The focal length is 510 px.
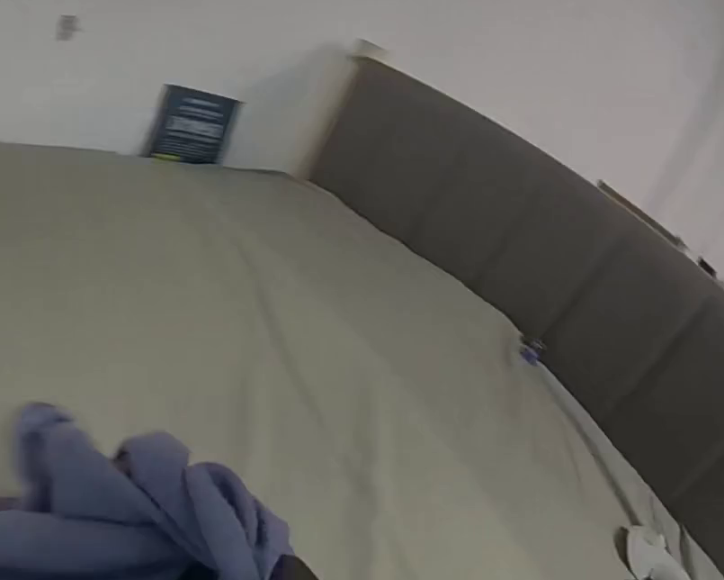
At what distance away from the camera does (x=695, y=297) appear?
627mm

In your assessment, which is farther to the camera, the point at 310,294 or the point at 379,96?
the point at 379,96

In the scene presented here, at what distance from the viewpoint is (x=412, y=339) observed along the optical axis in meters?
0.645

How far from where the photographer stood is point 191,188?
754mm

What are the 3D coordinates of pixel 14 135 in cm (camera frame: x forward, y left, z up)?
(68.3, 55.3, 27.2)

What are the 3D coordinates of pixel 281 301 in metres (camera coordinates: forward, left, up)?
(0.579, 0.092, -0.013)

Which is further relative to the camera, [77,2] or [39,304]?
[77,2]

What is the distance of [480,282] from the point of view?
80.3 cm

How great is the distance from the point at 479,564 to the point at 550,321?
1.430ft

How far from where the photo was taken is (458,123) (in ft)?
2.727

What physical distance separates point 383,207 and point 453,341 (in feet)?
1.031

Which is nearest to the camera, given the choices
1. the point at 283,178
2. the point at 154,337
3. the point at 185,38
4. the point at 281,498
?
the point at 281,498

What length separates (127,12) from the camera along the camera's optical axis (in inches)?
27.72

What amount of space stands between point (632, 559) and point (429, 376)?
33.4 centimetres

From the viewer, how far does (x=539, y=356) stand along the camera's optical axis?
0.745 m

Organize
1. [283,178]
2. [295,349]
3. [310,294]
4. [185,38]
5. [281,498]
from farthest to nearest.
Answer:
[283,178]
[185,38]
[310,294]
[295,349]
[281,498]

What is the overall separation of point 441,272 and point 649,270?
0.345 metres

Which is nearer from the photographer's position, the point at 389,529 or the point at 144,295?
the point at 389,529

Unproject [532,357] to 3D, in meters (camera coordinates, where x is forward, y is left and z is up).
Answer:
(0.735, -0.255, -0.095)

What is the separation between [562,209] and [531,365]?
0.233m

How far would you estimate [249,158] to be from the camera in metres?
1.016

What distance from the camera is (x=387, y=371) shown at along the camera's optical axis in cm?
56.2

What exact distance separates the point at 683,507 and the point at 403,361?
47.6 centimetres
